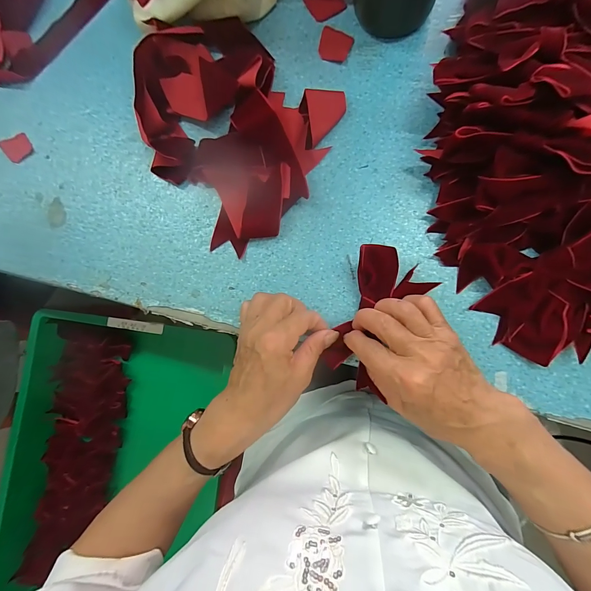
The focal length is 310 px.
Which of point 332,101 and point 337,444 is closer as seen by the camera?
point 337,444

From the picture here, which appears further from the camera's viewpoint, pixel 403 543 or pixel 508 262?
pixel 508 262

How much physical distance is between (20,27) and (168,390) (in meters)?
0.575

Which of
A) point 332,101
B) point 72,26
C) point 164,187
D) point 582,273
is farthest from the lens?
point 72,26

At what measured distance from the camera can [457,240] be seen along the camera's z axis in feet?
0.915

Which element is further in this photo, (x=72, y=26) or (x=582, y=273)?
(x=72, y=26)

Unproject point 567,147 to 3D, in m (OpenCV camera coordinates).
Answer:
(0.200, -0.108, 0.221)

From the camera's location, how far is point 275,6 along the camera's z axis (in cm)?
33.9

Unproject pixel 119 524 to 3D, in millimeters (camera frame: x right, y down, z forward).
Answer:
(-146, 190, 257)

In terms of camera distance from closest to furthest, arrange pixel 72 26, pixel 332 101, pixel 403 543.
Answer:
pixel 403 543 < pixel 332 101 < pixel 72 26

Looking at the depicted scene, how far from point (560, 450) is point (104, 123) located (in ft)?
1.789

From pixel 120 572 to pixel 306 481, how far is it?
0.515 ft

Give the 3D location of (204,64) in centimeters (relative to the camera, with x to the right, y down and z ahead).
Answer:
(-9.1, -23.1, 30.3)

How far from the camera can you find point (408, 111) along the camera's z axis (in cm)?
30.7

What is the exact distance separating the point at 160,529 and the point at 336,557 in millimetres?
166

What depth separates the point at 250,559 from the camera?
17.5 centimetres

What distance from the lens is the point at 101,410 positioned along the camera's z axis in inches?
22.04

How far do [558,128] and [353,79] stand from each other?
0.194 meters

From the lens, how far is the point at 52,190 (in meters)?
0.361

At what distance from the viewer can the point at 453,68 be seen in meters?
0.256

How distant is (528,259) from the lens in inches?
10.25

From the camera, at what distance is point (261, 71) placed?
0.303 m

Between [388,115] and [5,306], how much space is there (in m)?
1.036
